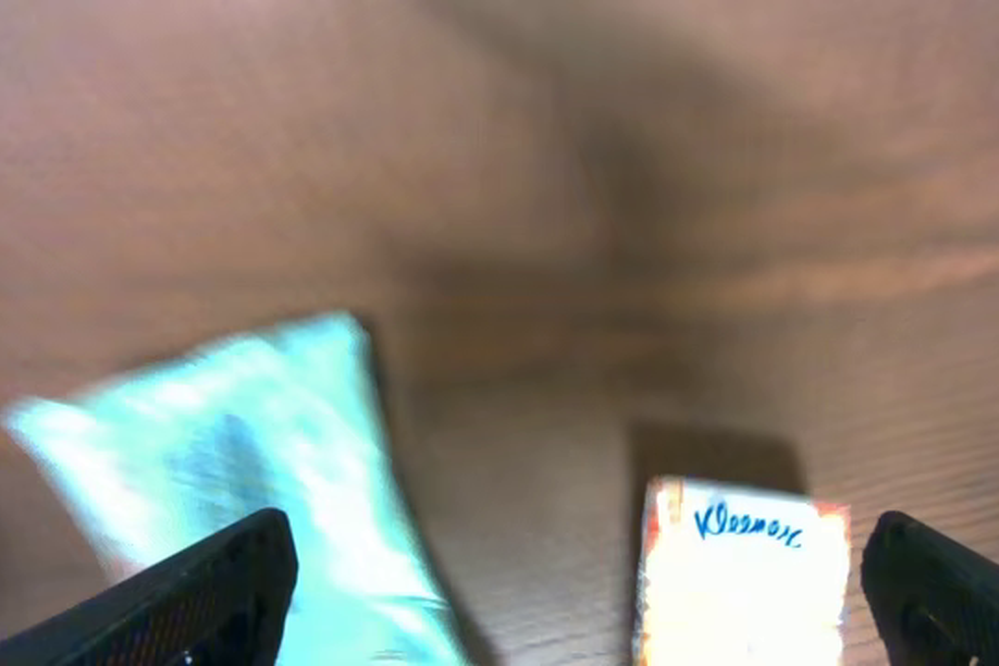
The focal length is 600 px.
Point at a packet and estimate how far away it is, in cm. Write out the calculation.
Pixel: (744, 561)
Edges: (639, 569), (843, 586)
Size in pixels = sqrt((843 - 639)**2 + (586 - 569)**2) = 205 px
True size ~ 5.5 cm
Depth = focal length * true size / size in pixels = 600 * 5.5 / 205 = 16.1 cm
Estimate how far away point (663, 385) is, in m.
0.190
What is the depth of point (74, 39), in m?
0.200
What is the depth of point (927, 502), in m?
0.189
